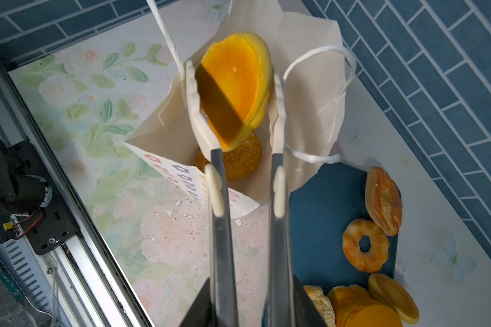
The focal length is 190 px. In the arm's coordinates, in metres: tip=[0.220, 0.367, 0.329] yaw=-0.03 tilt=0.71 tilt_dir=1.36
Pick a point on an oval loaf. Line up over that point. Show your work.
Oval loaf: at (383, 201)
Going straight down, the gripper lands at: (246, 286)
Gap right in the image ≈ 0.336 m
Gap up in the image ≈ 0.071 m
Image right, in the arm's axes = (cos(yaw), sin(yaw)) = (cos(-0.03), sin(-0.03)) = (1.000, -0.030)
Image up, in the arm's axes = (-sin(yaw), cos(yaw)) = (0.030, 1.000)
Move = gap right × image right + gap up × image up = 0.336 × (1.000, -0.030) + 0.071 × (0.030, 1.000) = (0.338, 0.061) m
Goal = tip + move = (0.220, 0.367) + (0.338, 0.061) = (0.558, 0.428) m
Length of the move = √(0.338² + 0.061²) = 0.343 m
Lined up before moving (within 0.02 m)? 0.343 ≥ 0.02, so no
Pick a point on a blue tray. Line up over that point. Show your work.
Blue tray: at (321, 233)
Going straight down, the gripper lands at: (246, 286)
Gap right in the image ≈ 0.218 m
Gap up in the image ≈ 0.008 m
Image right, in the arm's axes = (cos(yaw), sin(yaw)) = (cos(-0.03), sin(-0.03)) = (1.000, -0.030)
Image up, in the arm's axes = (-sin(yaw), cos(yaw)) = (0.030, 1.000)
Move = gap right × image right + gap up × image up = 0.218 × (1.000, -0.030) + 0.008 × (0.030, 1.000) = (0.218, 0.001) m
Goal = tip + move = (0.220, 0.367) + (0.218, 0.001) = (0.438, 0.368) m
Length of the move = √(0.218² + 0.001²) = 0.218 m
Lined up before moving (within 0.02 m)? 0.218 ≥ 0.02, so no
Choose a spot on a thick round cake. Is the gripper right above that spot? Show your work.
Thick round cake: at (234, 84)
Going straight down, the gripper lands at: (246, 286)
Gap right in the image ≈ -0.006 m
Gap up in the image ≈ 0.116 m
Image right, in the arm's axes = (cos(yaw), sin(yaw)) = (cos(-0.03), sin(-0.03)) = (1.000, -0.030)
Image up, in the arm's axes = (-sin(yaw), cos(yaw)) = (0.030, 1.000)
Move = gap right × image right + gap up × image up = -0.006 × (1.000, -0.030) + 0.116 × (0.030, 1.000) = (-0.003, 0.116) m
Goal = tip + move = (0.220, 0.367) + (-0.003, 0.116) = (0.217, 0.483) m
Length of the move = √((-0.003)² + 0.116²) = 0.116 m
Lined up (within 0.02 m)? 0.116 ≥ 0.02, so no
